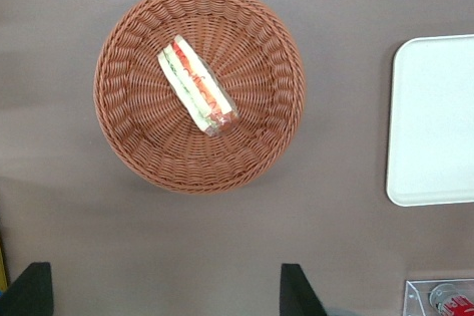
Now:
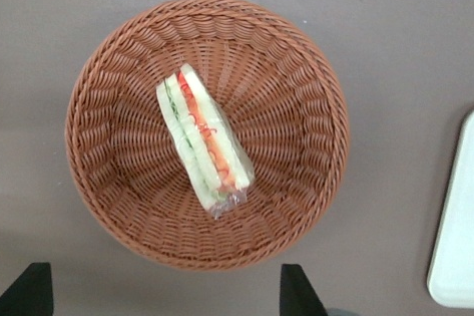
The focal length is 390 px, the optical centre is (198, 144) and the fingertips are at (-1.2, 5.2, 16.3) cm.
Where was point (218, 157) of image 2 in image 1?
[208, 94]
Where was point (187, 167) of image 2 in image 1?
[187, 105]
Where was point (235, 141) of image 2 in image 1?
[221, 87]
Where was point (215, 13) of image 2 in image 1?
out of view
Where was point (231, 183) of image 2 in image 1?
[219, 110]
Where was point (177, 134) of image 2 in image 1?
[177, 85]
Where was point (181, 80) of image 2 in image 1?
[176, 47]
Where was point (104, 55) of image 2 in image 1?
[117, 34]
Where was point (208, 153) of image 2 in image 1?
[200, 93]
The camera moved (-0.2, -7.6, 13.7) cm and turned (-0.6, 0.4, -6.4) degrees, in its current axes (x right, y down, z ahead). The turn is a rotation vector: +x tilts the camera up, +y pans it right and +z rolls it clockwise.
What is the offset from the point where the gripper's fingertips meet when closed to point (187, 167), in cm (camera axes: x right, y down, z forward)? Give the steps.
Same point in image 1: (187, 105)
Lens distortion: small
Corrected for the turn = (187, 105) rotated by (0.6, -0.4, 6.4) degrees = (189, 100)
Shift in y = 100 − 167 = -67 px
Pixels from centre = 100 − 144 = -44 px
Depth = (focal length × move down − pixels from centre × move ahead) / shift = (390 × (-7.6) − (-44) × 13.7) / (-67) = (-2964 − (-602.8)) / (-67) = -2361.2 / (-67) = 35.2 cm
Right of the camera = (x − centre x) × depth / focal length = (187 − 198) × 35.2 / 390 = -1.0 cm
Down from the camera = (y − centre y) × depth / focal length = (167 − 144) × 35.2 / 390 = 2.1 cm
From the fingertips = (right, down, depth) − fingertips = (-1.0, 2.1, 35.2) − (-1.2, 5.2, 16.3) = (0.2, -3.1, 18.9) cm
Is that point where the fingertips would close? no
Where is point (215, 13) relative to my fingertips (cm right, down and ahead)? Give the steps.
Same point in image 1: out of view, so can't triangulate
Estimated depth ≈ 36.4 cm
Right of the camera = (x − centre x) × depth / focal length = (215 − 198) × 36.4 / 390 = 1.6 cm
Down from the camera = (y − centre y) × depth / focal length = (13 − 144) × 36.4 / 390 = -12.2 cm
From the fingertips = (right, down, depth) − fingertips = (1.6, -12.2, 36.4) − (-1.2, 5.2, 16.3) = (2.8, -17.4, 20.1) cm
Is that point where the fingertips would close? no
